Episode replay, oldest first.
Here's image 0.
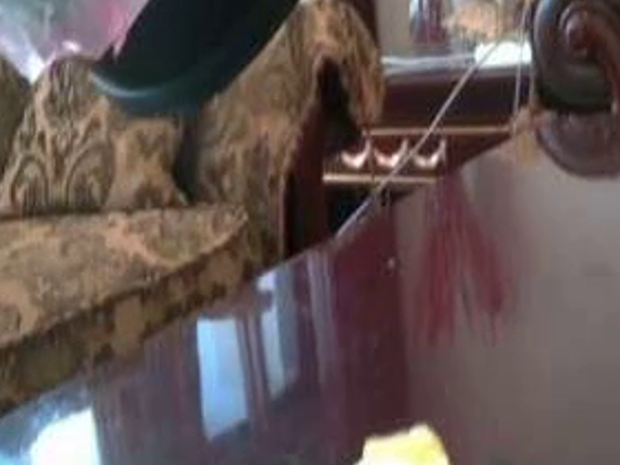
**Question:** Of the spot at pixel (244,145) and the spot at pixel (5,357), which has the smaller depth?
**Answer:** the spot at pixel (5,357)

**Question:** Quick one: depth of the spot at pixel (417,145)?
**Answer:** 169.8 cm

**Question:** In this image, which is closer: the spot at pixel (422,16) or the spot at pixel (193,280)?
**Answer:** the spot at pixel (193,280)

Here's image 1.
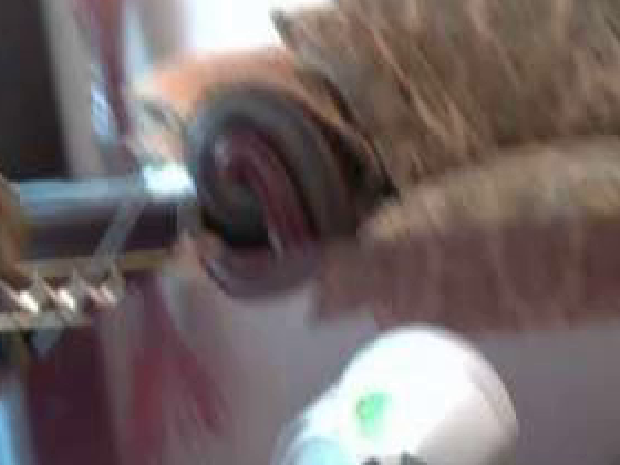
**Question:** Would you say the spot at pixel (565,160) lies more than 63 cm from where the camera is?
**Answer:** yes

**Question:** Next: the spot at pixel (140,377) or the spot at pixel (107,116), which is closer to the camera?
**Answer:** the spot at pixel (140,377)

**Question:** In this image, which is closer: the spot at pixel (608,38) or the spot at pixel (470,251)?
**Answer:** the spot at pixel (470,251)

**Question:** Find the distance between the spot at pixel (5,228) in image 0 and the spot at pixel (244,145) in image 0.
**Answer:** 37.8 cm

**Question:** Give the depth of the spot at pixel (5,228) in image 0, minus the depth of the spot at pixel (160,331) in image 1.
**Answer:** 46.3 cm

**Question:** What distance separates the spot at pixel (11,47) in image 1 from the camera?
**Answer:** 245.1 cm

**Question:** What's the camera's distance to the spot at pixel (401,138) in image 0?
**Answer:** 175.2 cm

